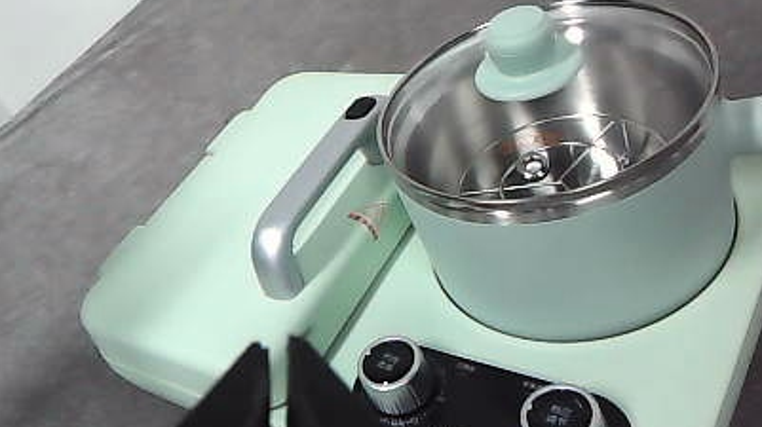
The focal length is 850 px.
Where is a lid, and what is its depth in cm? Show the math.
Location: (565, 105)
Opposite edges: (381, 129), (713, 93)
Size in the image = sqrt((713 - 381)^2 + (129 - 93)^2) = 334 px
Physical size ≈ 15.0 cm
Depth = focal length * physical size / size in the image = 850 * 15.0 / 334 = 38.2 cm
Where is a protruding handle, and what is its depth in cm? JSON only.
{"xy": [272, 257], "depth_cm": 44.9}
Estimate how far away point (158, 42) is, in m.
1.037
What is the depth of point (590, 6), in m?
0.440
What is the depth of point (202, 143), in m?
0.805
